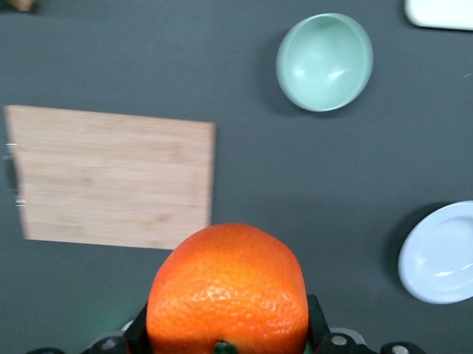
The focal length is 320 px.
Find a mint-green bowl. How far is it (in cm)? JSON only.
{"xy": [324, 62], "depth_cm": 51.6}
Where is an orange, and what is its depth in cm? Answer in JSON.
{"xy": [229, 312], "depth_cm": 10.8}
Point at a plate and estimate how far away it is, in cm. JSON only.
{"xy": [459, 250], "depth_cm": 63.8}
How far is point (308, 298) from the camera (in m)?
0.151
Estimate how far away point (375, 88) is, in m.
0.540
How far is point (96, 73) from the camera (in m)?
0.513
